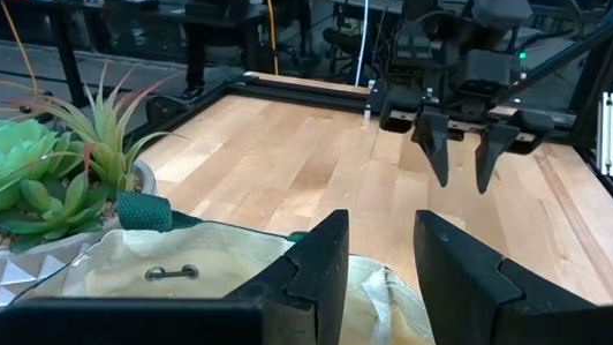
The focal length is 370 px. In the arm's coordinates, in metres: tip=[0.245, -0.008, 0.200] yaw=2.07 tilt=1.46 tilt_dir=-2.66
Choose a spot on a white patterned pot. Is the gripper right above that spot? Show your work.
White patterned pot: pixel (8, 272)
Going straight down, the gripper lands: below the picture
Error right in the picture ≈ -0.191 m
Error up in the picture ≈ 0.070 m
Picture right, in the arm's axes = (cos(yaw), sin(yaw)) = (cos(2.07), sin(2.07)) = (-0.479, 0.878)
Picture up, in the arm's axes = (-sin(yaw), cos(yaw)) = (-0.878, -0.479)
Move = error right × picture right + error up × picture up = -0.191 × (-0.479, 0.878) + 0.070 × (-0.878, -0.479) = (0.030, -0.201) m
New position = tip + move = (0.245, -0.008) + (0.030, -0.201) = (0.275, -0.209) m
Distance to move = √(0.030² + (-0.201)²) = 0.203 m
Lined up (within 0.02 m)? 0.203 ≥ 0.02, so no
